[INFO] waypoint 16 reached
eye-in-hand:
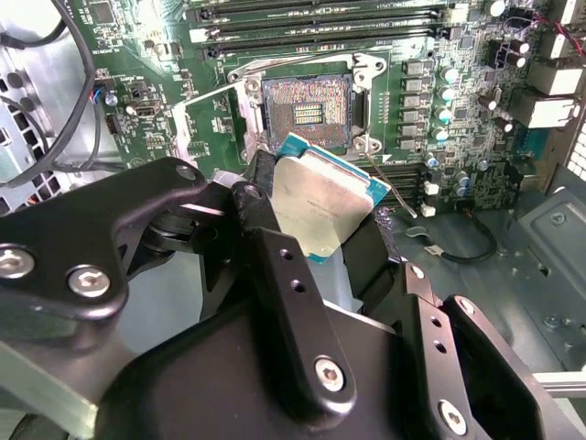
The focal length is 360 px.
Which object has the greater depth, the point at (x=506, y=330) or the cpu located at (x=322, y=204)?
the point at (x=506, y=330)
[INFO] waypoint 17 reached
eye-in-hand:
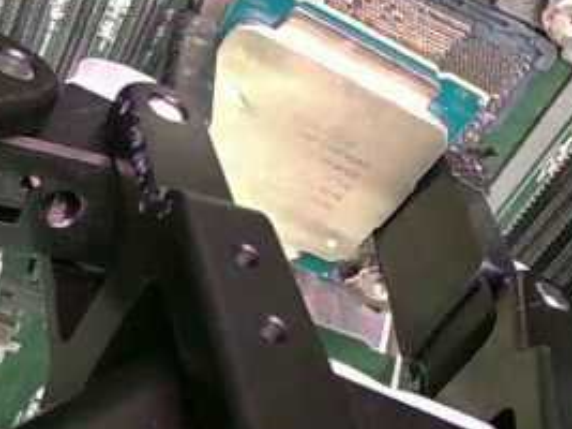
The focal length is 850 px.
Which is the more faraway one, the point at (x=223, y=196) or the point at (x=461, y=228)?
the point at (x=461, y=228)
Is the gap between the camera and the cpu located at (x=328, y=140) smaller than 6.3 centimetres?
no
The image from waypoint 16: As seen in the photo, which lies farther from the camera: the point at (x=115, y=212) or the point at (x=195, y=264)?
the point at (x=195, y=264)
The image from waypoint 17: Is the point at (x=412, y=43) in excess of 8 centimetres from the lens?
yes
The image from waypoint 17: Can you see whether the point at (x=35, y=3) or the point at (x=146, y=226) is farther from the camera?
the point at (x=35, y=3)
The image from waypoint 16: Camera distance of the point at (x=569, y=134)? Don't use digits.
twenty-three centimetres
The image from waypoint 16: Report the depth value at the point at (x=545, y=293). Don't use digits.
twenty-one centimetres
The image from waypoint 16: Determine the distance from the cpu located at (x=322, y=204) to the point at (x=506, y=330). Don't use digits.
fifteen centimetres
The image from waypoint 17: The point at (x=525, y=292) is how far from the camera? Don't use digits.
twelve centimetres
